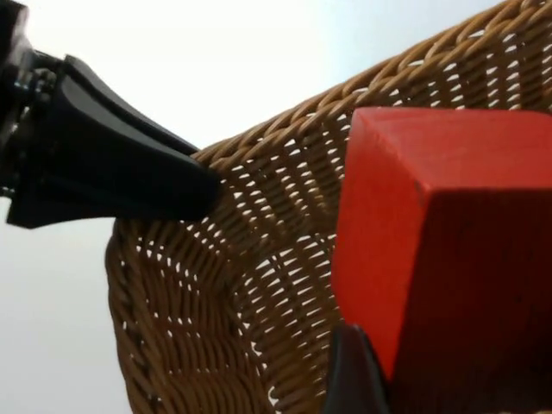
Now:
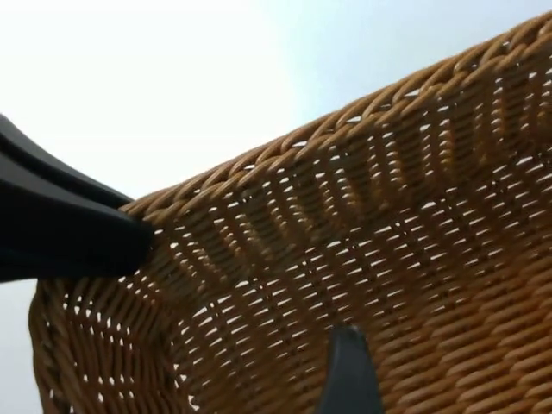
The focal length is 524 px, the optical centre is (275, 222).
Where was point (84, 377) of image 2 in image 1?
[155, 314]
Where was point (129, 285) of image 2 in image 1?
[196, 234]
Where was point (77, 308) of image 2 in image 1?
[149, 251]
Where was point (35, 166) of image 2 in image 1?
[121, 115]
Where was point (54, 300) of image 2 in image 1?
[129, 241]
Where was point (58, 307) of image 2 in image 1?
[132, 248]
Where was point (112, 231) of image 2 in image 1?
[188, 181]
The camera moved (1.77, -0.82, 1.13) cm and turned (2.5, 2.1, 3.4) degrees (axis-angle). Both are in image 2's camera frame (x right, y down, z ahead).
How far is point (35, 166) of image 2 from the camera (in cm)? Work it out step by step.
Match in image 1: (121, 115)
Lens distortion: small
With the camera's turn undone = (121, 115) rotated by (-2.5, -2.1, -3.4) degrees = (96, 147)
Parallax in x = 96 − 35 = 61 px
Pixels from centre = 96 − 275 = -179 px
Depth = (focal length × move right − pixels from centre × move ahead) ÷ parallax = (524 × 1.77 − (-179) × 1.13) ÷ 61 = (927.48 − (-202.27)) ÷ 61 = 1129.75 ÷ 61 = 18.5 cm
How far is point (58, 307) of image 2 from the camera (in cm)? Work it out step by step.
Match in image 1: (132, 248)
Lens distortion: small
With the camera's turn undone = (132, 248) rotated by (-2.5, -2.1, -3.4) degrees = (113, 281)
Parallax in x = 113 − 58 = 55 px
Pixels from centre = 113 − 275 = -162 px
Depth = (focal length × move right − pixels from centre × move ahead) ÷ parallax = (524 × 1.77 − (-162) × 1.13) ÷ 55 = (927.48 − (-183.06)) ÷ 55 = 1110.54 ÷ 55 = 20.2 cm
